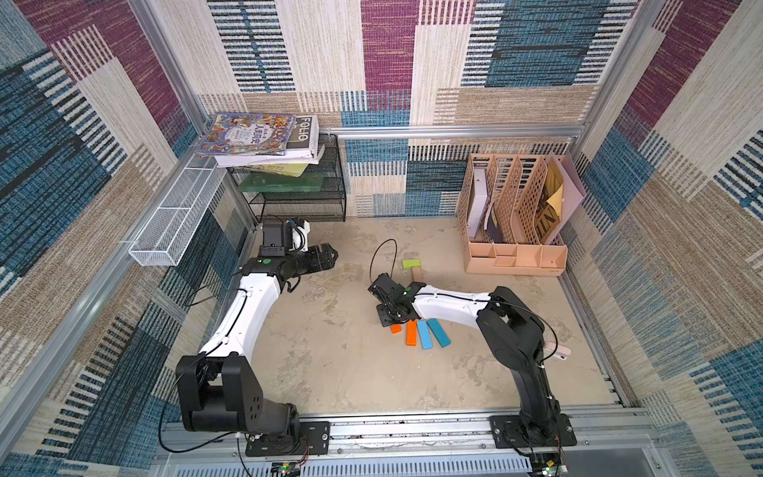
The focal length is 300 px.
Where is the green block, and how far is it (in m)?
(407, 264), 1.088 m
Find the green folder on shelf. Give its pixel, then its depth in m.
(254, 181), 1.012 m
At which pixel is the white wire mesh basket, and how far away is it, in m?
(166, 238), 0.720 m
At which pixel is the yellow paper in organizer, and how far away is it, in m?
(556, 200), 0.918 m
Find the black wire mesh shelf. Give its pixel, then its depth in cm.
(322, 205), 121.4 cm
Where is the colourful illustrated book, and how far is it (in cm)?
(251, 134), 82.6 cm
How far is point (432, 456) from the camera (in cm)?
75.1
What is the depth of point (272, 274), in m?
0.573
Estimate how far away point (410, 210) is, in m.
1.251
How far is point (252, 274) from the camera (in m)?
0.572
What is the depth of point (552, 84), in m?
0.870
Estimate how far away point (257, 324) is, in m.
0.513
